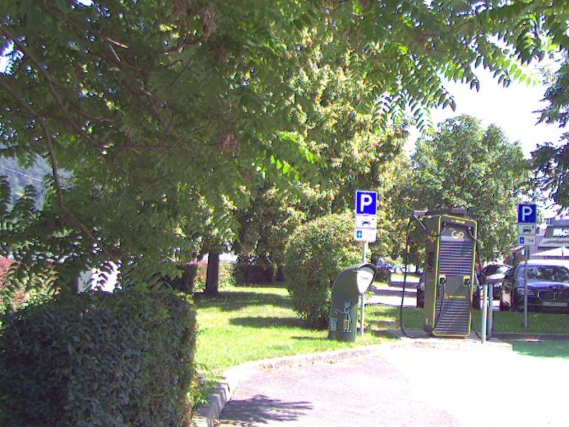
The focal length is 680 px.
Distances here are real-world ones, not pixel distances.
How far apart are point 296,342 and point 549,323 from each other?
706 cm

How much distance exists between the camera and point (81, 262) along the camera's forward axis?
22.7 feet

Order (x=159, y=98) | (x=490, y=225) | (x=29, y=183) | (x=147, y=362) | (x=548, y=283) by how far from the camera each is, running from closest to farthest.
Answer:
1. (x=147, y=362)
2. (x=159, y=98)
3. (x=29, y=183)
4. (x=548, y=283)
5. (x=490, y=225)

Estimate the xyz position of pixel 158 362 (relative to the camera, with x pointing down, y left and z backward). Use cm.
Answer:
(84, 73, -392)

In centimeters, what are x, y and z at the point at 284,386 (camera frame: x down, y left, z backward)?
(196, 0, -785)

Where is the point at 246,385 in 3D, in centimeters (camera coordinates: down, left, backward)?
(192, 44, -774)

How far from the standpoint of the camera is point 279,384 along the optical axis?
25.9 ft

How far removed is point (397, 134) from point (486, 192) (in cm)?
1814

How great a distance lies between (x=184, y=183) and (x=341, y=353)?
200 inches

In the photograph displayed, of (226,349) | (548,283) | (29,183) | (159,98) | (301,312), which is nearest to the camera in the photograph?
(159,98)

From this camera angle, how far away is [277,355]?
374 inches

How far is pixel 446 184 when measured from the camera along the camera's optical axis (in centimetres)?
3203

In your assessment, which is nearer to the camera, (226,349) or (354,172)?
(226,349)

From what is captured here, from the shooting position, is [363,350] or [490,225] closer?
[363,350]

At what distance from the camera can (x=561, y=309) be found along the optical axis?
16.3m

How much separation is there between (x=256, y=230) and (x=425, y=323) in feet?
17.3

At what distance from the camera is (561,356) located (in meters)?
11.4

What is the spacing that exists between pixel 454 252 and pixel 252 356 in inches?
204

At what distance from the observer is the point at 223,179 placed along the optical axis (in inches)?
263

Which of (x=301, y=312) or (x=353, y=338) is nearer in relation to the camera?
(x=353, y=338)

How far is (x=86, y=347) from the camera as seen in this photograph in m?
3.02

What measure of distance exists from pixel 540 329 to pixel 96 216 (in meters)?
10.7

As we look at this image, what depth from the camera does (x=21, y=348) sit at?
295 centimetres
